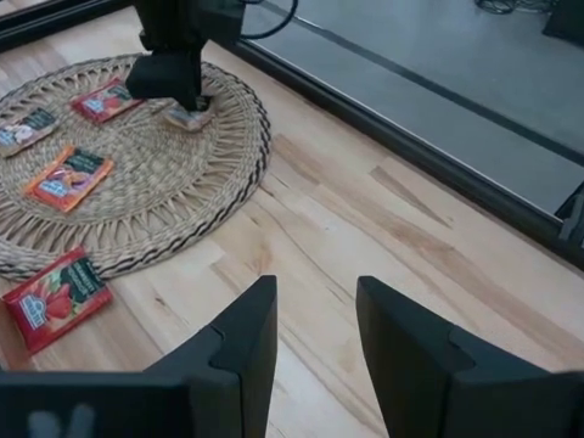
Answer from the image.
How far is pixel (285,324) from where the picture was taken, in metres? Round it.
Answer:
0.33 metres
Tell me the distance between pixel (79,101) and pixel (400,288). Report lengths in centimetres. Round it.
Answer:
45 centimetres
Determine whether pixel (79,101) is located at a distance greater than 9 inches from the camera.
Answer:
yes
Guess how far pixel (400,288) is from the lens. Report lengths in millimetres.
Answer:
353 millimetres
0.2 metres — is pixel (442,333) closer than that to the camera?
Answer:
yes
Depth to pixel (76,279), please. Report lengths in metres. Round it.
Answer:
0.34 metres
